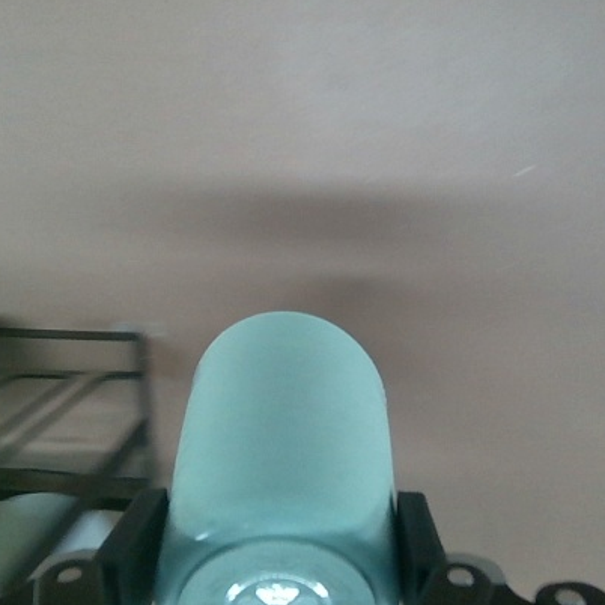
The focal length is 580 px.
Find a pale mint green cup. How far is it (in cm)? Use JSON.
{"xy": [279, 572], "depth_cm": 12.7}
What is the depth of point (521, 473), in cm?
39.6
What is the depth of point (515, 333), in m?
0.368
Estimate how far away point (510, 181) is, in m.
0.342
